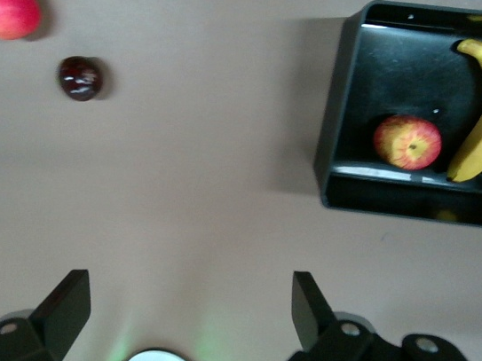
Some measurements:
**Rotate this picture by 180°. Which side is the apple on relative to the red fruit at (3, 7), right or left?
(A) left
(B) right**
A

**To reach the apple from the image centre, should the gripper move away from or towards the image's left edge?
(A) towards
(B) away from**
B

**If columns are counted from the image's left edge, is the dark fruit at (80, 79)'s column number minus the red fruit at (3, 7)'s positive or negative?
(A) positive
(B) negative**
A

